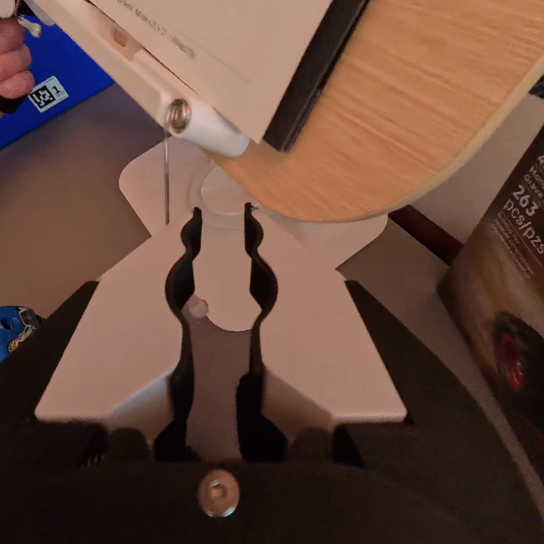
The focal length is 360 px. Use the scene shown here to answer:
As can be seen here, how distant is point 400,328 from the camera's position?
8.7 centimetres

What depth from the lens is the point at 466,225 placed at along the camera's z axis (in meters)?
0.288

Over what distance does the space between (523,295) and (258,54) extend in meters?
0.156

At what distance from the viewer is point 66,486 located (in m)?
0.048

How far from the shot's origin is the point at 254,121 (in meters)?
0.109

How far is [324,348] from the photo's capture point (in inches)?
3.13

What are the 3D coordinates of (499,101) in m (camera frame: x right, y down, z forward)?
(0.046, -0.036, 0.080)

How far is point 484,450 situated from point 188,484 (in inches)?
1.90

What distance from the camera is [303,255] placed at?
10.7 centimetres

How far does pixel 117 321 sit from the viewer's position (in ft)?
0.256

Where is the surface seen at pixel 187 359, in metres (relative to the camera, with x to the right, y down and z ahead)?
(-0.018, 0.018, 0.074)

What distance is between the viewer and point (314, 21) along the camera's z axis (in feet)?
0.309

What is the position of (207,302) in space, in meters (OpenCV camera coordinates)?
(-0.053, 0.023, 0.276)

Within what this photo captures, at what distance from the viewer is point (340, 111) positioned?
3.94 inches
